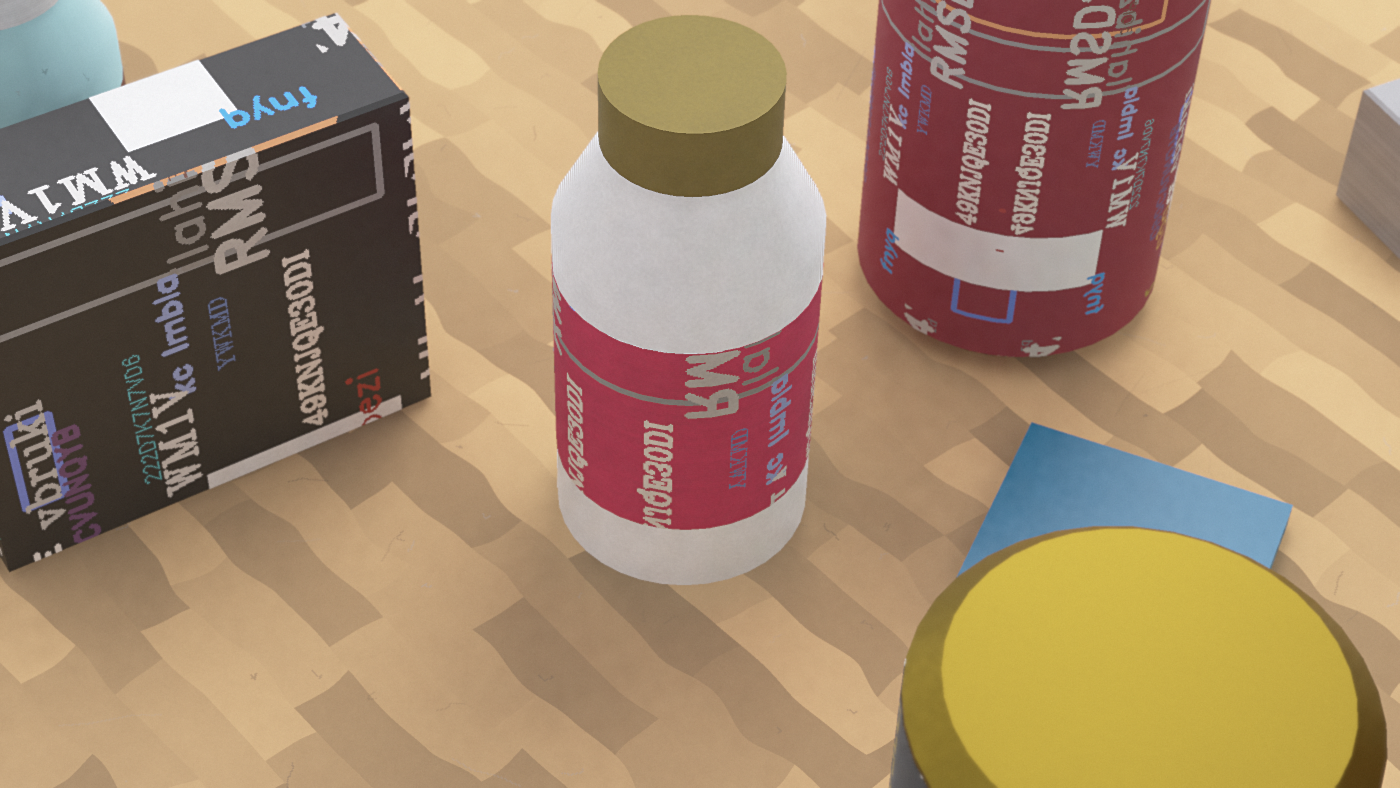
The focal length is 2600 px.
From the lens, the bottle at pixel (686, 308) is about 41.7 cm away.
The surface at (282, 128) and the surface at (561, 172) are 11.5 cm apart.
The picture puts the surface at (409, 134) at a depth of 45.0 cm.
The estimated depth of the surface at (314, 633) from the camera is 45.6 cm.
